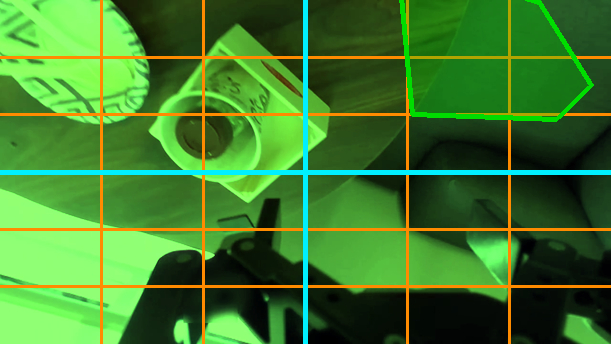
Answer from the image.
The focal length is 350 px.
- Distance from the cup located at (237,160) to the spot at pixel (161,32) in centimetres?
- ~16.6 cm
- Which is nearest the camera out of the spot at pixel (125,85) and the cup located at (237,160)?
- the cup located at (237,160)
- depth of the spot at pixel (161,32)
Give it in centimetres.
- ~36.5 cm
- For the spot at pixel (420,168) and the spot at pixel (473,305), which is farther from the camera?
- the spot at pixel (420,168)
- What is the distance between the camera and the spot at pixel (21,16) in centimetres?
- ~34.0 cm
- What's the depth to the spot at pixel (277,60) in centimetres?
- ~36.7 cm
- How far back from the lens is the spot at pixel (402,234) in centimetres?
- ~116.8 cm
